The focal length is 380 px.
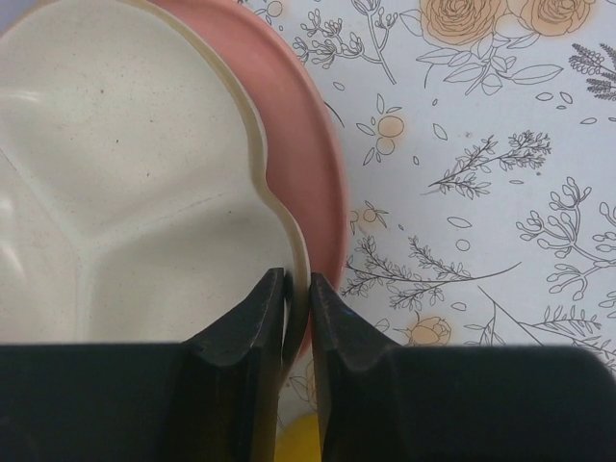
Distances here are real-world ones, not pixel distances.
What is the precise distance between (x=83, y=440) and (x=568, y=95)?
0.694 ft

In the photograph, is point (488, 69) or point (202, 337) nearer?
point (202, 337)

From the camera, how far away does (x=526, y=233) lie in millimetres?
176

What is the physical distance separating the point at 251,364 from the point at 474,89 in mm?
175

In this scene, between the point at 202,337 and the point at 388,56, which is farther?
the point at 388,56

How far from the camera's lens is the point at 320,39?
0.662 feet

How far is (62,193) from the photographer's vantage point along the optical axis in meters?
0.200

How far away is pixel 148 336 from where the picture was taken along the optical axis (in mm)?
193

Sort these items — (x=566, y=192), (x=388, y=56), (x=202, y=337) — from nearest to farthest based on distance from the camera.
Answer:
(x=202, y=337) → (x=566, y=192) → (x=388, y=56)

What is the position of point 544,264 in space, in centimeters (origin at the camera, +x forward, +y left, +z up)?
(17.4, -11.4, -1.4)

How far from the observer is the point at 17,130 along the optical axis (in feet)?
0.632

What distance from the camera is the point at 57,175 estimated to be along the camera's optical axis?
0.650ft

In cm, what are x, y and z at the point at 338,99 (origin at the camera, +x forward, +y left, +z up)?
(20.0, -2.0, 7.2)

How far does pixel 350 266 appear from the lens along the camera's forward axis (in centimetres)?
20.2

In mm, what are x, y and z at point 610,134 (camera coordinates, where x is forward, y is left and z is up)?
(165, -137, 44)

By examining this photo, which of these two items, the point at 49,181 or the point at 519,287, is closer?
the point at 519,287

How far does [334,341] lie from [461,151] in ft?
0.460

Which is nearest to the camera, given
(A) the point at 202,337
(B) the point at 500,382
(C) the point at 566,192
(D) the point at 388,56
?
(B) the point at 500,382

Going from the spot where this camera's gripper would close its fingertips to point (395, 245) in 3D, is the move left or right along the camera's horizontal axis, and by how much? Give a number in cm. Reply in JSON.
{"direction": "right", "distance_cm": 5.0}

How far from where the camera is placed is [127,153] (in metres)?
0.186

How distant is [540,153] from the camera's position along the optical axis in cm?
17.3

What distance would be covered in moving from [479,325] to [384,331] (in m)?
0.046

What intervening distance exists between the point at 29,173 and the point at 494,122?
241 mm

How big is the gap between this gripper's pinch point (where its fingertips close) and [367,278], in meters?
0.062

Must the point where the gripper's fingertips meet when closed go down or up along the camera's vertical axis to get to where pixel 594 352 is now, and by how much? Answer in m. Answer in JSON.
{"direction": "down", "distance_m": 0.036}

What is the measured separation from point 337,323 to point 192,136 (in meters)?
0.120

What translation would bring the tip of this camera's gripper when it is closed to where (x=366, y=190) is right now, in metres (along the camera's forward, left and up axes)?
(0.048, -0.036, 0.041)
